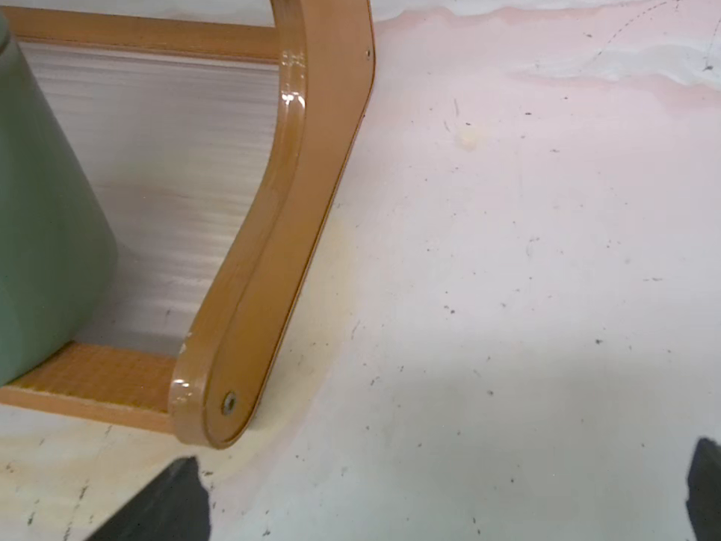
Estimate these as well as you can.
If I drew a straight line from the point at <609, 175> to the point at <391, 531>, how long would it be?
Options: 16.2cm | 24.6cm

16.2cm

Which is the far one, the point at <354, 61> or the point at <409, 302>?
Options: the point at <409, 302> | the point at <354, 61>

the point at <354, 61>

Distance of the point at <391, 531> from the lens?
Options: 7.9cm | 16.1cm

16.1cm

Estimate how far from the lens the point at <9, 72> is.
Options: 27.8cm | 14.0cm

14.0cm

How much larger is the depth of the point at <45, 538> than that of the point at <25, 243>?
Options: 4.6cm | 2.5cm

2.5cm

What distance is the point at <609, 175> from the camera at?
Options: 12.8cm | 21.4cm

21.4cm

